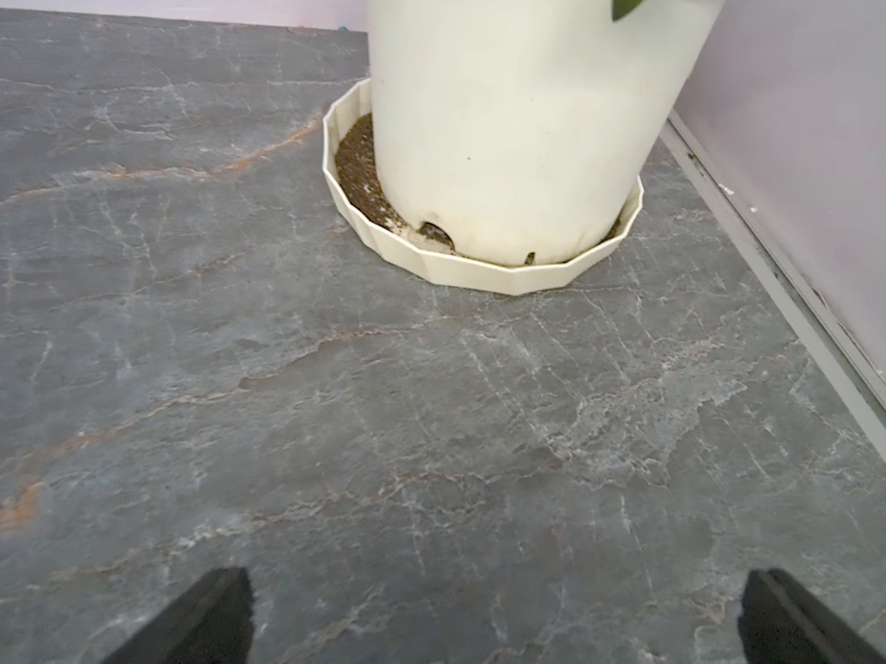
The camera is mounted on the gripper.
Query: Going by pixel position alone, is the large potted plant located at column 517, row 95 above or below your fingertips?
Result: above
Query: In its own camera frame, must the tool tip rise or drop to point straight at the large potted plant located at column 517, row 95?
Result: up
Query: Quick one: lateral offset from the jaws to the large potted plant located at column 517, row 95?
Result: right by 7 millimetres
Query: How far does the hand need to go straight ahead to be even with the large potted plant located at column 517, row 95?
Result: approximately 111 millimetres
